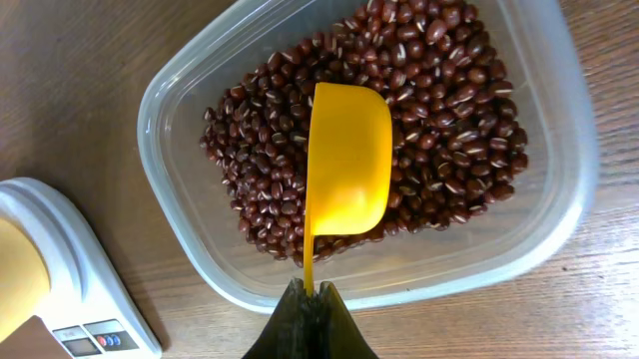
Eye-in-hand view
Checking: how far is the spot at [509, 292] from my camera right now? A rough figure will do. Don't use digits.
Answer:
One hundred seventy-six millimetres
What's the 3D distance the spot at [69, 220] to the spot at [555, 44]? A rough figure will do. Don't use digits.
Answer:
Three hundred sixty millimetres
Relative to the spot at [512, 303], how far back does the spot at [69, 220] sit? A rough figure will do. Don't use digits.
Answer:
One hundred fourteen millimetres
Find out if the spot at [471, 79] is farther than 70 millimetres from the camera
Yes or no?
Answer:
Yes
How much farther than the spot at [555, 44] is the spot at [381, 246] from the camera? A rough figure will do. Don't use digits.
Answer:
One hundred eighteen millimetres
